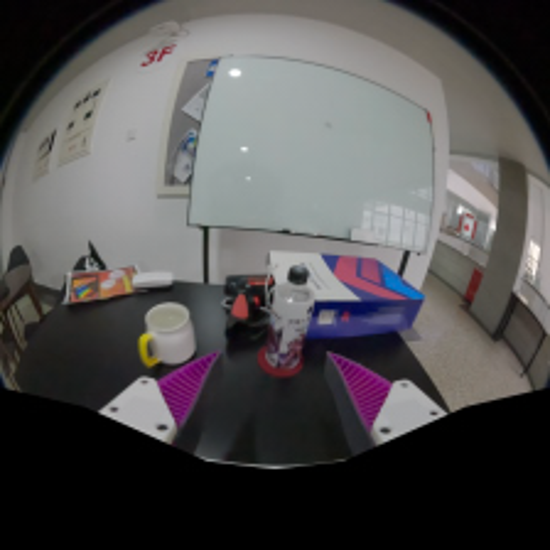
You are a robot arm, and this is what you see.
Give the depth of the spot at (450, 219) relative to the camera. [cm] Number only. 315
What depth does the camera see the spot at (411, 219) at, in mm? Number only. 914
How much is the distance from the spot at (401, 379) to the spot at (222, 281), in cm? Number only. 125
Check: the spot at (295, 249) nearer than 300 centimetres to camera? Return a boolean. True
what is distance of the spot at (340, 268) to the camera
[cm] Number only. 63
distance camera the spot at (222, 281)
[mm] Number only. 1427
